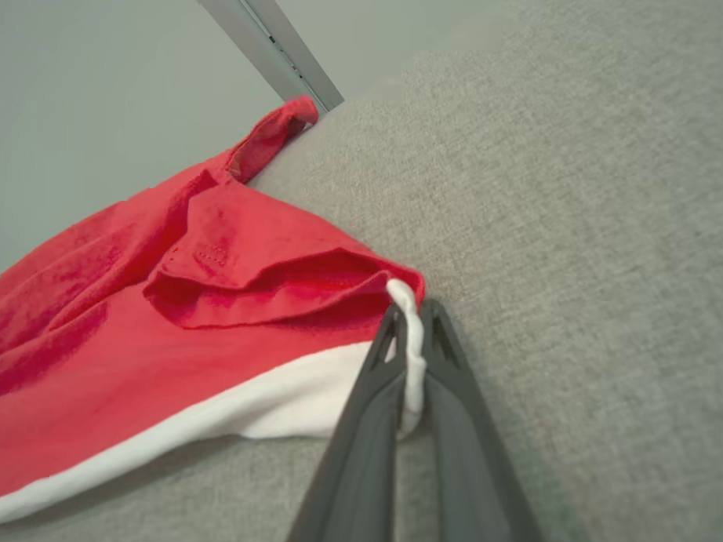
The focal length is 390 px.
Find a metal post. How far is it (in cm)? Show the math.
Pixel: (268, 50)
Opposite edges: (253, 65), (295, 29)
Span in pixels = √((295 − 253)² + (65 − 29)²) = 55 px
Real span ≈ 7.0 cm
Depth = focal length × real span ÷ span in pixels = 390 × 7.0 ÷ 55 = 49.6 cm
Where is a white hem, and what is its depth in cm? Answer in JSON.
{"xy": [408, 344], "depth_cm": 8.5}
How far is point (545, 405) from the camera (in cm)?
8.4
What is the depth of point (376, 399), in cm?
7.3
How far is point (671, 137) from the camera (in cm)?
10.2
